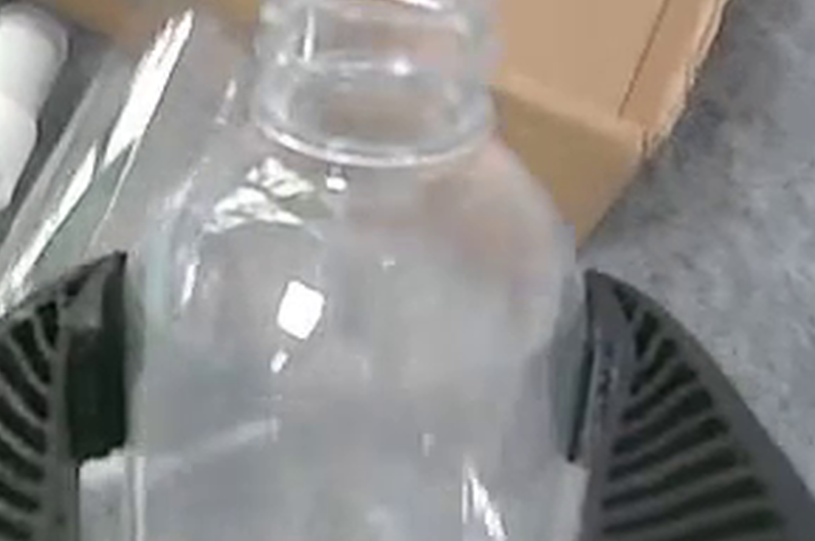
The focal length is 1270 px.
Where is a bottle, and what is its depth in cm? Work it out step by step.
Position in the image: (348, 480)
Opposite edges: (139, 352), (568, 352)
Size in the image = 568 - 139 = 429 px
True size ≈ 4.2 cm
Depth = focal length * true size / size in the image = 1270 * 4.2 / 429 = 12.4 cm
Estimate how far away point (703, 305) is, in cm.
28.3
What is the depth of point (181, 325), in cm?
12.3
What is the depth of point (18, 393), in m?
0.109
